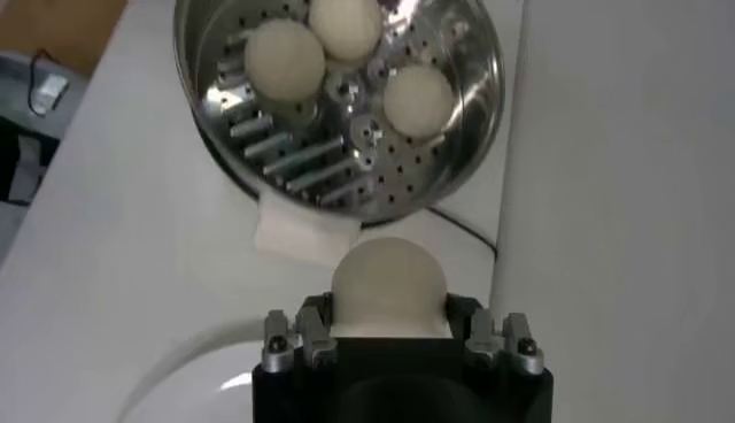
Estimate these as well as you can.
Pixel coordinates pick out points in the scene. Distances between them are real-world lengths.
The distance of the spot at (415,158) from the spot at (463,154) is about 55 mm.
Between the spot at (55,286) and the spot at (218,107), the nearer to the camera turns out to be the spot at (218,107).
The depth at the spot at (463,154) is 372 mm.
The camera is separated from the spot at (488,300) by 554 mm.
The camera sees the spot at (667,38) at a depth of 390 mm.
From the lens, the spot at (277,287) is about 481 mm away.
The spot at (415,158) sits 406 mm from the camera.
From the spot at (55,286) to the spot at (218,107) it is 284 mm.
